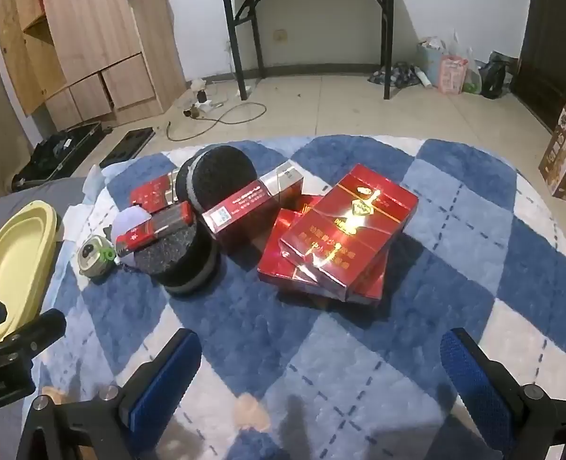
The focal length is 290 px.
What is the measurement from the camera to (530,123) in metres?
1.329

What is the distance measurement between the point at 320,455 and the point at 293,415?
0.043 m

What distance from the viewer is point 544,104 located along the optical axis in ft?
3.943

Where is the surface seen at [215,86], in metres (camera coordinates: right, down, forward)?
(-0.496, -1.021, 1.985)

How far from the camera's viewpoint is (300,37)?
1757 mm

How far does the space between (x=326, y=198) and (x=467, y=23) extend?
199.0 cm

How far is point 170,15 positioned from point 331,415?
2345 mm

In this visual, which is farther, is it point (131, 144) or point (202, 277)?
point (131, 144)

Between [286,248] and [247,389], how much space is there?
13.4 cm

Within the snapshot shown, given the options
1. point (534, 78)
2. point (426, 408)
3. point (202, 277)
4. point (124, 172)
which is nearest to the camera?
point (426, 408)

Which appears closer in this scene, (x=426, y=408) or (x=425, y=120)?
(x=426, y=408)

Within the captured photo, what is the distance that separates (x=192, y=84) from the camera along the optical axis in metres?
1.907

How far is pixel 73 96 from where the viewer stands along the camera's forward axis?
5.644 ft

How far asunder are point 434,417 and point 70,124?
2717mm

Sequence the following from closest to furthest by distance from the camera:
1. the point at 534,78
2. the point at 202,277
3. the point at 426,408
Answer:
the point at 426,408, the point at 202,277, the point at 534,78

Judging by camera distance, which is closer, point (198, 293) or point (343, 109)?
point (198, 293)

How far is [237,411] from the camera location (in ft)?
0.774

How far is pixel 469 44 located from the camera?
1.414 m

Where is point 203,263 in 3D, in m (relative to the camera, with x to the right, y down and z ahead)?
(-0.081, 0.033, 0.303)

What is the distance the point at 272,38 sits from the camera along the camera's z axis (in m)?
1.783

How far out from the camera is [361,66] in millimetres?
1823

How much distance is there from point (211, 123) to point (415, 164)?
153.4 centimetres

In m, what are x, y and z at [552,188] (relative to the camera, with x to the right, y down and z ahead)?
(1.240, -0.220, 1.002)
